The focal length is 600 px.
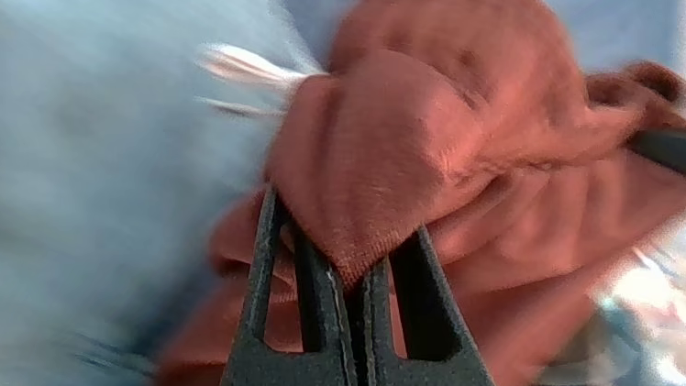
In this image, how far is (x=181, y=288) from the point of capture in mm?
290

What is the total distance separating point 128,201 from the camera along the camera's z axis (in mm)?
270

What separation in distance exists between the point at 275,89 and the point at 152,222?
0.363 ft

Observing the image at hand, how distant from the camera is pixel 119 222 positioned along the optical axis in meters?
0.265

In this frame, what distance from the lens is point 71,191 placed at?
249 mm

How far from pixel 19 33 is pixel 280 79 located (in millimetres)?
151

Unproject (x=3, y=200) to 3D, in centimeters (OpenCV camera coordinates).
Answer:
(-13.8, 0.3, 22.7)

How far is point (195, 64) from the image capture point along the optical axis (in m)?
0.304

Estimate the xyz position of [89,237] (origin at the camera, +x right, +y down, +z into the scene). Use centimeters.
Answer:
(-11.3, 2.0, 25.2)

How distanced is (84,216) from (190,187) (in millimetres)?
59

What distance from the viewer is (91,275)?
251 mm

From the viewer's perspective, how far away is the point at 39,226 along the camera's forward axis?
236 mm

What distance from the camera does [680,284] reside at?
1.270m

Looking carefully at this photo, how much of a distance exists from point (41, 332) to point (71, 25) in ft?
0.434

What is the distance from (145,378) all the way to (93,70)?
146 millimetres

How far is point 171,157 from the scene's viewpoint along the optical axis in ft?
0.955

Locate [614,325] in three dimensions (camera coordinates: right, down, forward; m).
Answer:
(0.539, 0.267, 1.249)
